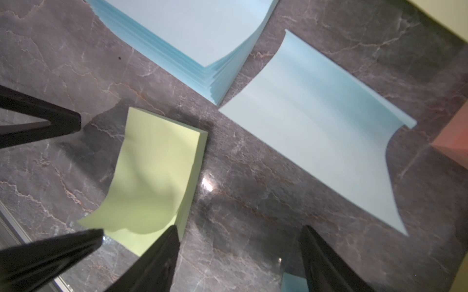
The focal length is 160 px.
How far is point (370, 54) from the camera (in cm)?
9.2
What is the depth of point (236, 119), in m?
0.106
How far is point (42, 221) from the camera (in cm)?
13.8
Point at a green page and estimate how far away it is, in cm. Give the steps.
Location: (148, 195)
Edge pixels: (115, 168), (191, 202)
Size in pixels = sqrt((191 - 115)^2 + (202 - 168)^2) = 83 px
Physical size: about 5.5 cm
Depth = focal length * physical size / size in pixels = 160 * 5.5 / 83 = 10.6 cm
